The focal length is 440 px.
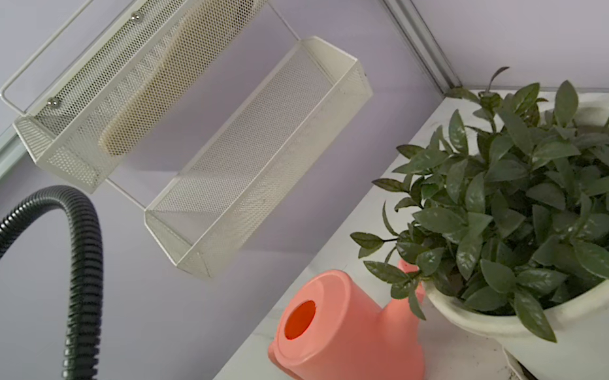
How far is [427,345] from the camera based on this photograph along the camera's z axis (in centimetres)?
43.0

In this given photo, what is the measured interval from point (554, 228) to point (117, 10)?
0.575 metres

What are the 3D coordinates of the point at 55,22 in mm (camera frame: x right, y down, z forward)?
(-294, -186, 591)

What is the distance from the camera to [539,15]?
20.10 inches

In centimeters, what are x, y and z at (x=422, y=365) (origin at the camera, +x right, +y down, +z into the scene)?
(11.5, 16.1, 40.7)

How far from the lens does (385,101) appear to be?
755mm

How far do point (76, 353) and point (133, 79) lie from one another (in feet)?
1.304

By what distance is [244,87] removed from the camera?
669mm

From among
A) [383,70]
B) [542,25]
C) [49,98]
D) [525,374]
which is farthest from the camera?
[383,70]

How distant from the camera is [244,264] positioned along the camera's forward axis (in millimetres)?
732

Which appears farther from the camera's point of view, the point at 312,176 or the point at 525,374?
the point at 312,176

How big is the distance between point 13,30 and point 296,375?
50.3 centimetres

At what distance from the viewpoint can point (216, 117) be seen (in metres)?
0.665

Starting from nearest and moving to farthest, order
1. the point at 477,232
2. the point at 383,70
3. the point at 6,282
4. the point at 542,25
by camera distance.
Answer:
the point at 477,232 → the point at 542,25 → the point at 6,282 → the point at 383,70

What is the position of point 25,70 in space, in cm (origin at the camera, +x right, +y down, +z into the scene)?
(-32.7, -13.0, 58.6)

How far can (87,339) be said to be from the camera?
145mm

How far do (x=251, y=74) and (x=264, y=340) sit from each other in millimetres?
368

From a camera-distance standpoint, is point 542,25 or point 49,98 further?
point 49,98

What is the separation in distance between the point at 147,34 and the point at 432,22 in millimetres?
422

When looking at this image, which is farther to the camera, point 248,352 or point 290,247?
point 290,247

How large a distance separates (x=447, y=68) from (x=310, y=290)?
1.646 feet

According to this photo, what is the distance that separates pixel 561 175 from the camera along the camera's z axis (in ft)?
0.703

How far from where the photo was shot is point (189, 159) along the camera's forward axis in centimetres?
66.5
